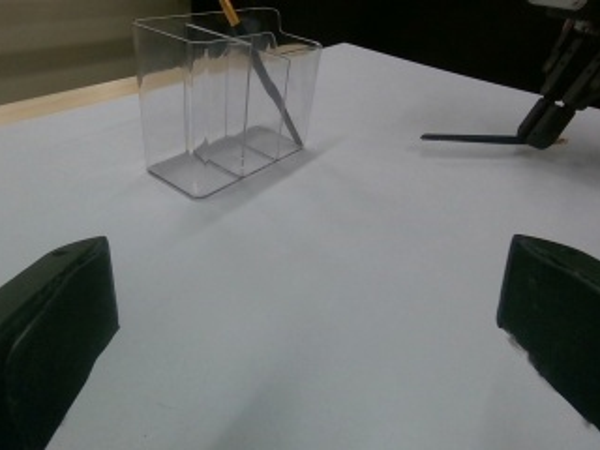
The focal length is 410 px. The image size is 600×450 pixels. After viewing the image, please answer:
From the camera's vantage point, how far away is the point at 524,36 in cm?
109.8

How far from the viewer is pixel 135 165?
0.970 feet

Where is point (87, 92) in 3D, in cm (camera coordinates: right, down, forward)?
(-24.5, -15.2, 44.8)

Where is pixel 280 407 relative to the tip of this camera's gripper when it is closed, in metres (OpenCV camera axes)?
(-0.008, 0.067, 0.051)

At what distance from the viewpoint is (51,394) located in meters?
0.065

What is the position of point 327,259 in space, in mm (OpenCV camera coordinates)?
(15, 20, 242)

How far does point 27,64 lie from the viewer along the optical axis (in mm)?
1315

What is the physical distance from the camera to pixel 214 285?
0.212 meters

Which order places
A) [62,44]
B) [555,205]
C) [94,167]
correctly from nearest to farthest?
[94,167], [555,205], [62,44]

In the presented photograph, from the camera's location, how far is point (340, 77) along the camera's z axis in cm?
53.2

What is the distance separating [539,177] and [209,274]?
30.6cm

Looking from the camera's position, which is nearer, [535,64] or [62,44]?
[535,64]

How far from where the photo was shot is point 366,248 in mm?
256

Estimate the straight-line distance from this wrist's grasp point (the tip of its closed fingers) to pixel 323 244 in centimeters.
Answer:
14.0

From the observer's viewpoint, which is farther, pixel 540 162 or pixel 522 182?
pixel 540 162

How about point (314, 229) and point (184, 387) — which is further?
point (314, 229)

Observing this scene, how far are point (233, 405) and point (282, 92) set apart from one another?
21.1 centimetres

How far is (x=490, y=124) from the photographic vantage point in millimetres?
460

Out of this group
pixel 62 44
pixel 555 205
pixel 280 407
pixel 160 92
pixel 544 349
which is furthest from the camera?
pixel 62 44

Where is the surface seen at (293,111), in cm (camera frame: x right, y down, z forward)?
(-0.6, -8.7, 31.3)

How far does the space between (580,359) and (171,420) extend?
136 mm

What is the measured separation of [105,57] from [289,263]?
1.674m

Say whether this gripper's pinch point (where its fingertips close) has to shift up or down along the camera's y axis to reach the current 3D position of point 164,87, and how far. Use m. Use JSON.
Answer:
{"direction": "up", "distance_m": 0.090}

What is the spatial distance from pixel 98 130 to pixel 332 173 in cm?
20.1

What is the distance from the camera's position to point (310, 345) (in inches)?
7.53

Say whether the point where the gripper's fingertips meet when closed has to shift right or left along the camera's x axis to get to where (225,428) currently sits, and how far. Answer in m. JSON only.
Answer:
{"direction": "left", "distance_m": 0.029}

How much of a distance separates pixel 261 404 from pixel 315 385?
0.083 feet
